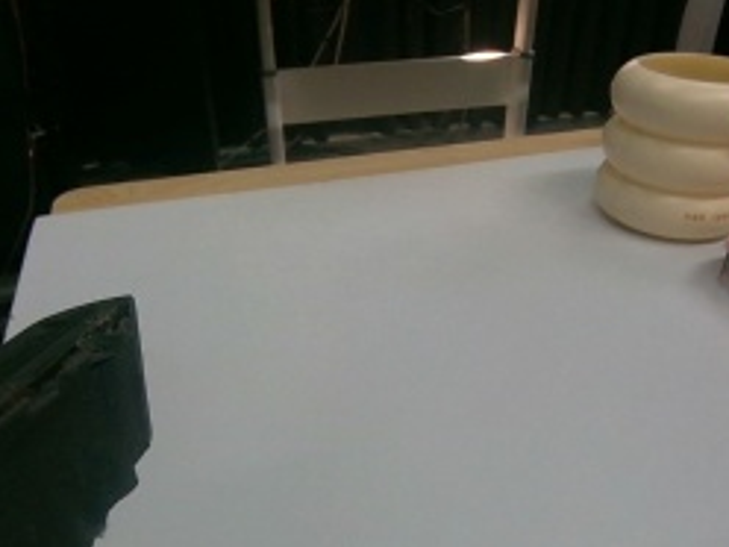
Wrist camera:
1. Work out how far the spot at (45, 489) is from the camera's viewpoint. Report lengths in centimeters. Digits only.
6.9
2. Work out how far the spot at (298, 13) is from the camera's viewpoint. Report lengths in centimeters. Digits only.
197.1
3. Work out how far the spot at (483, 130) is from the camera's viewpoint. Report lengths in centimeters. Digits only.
234.2
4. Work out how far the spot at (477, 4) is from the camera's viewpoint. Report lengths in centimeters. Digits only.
209.9
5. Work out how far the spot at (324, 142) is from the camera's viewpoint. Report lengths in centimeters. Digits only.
234.5
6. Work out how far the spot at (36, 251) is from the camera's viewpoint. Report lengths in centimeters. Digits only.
40.4
